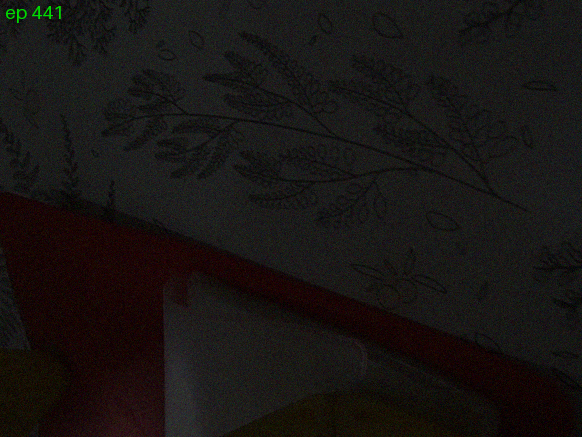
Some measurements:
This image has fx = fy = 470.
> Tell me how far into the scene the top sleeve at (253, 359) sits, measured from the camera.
10.3 cm
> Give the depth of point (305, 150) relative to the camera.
9.9 cm
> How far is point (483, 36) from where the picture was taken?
7.6 cm
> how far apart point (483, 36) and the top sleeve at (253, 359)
7.8 cm
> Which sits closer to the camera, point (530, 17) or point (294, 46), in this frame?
point (530, 17)
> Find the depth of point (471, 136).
7.9 cm
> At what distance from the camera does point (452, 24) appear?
7.9 cm
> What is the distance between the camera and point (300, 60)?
9.7 cm
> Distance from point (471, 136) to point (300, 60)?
3.9 cm
